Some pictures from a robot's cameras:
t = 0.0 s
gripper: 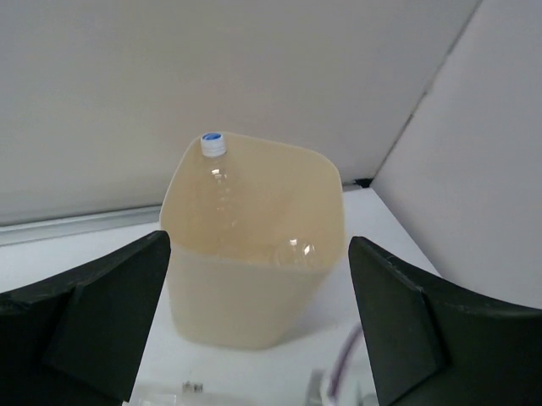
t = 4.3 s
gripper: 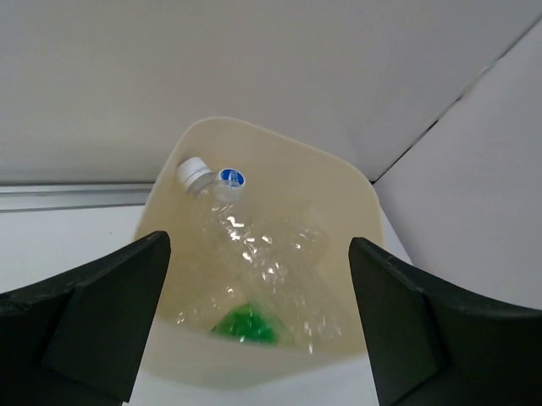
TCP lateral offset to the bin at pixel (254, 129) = 0.5 in to the left
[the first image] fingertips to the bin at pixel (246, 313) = 11.7 in
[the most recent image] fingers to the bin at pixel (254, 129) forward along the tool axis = 7.3 in
